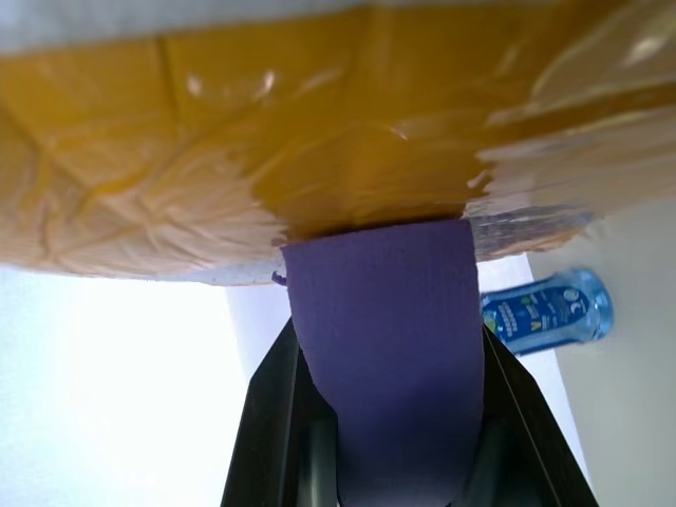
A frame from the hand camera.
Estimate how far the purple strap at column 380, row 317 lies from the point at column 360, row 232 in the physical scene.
I'd say 0.5 inches.
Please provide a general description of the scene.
A gripper with a purple pad and dark side pieces extends up from the bottom of the image towards a large object covered in glossy, brownish-orange material. A blue bottle with a printed label lies to the right on a pale surface. The area on the left is very bright.
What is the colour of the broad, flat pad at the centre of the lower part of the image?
Dark purple
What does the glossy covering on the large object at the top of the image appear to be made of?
It appears to be made of shiny, wrinkled plastic tape or film.
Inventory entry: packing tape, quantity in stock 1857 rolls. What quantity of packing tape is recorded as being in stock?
The recorded quantity of packing tape in stock is 1857 rolls.
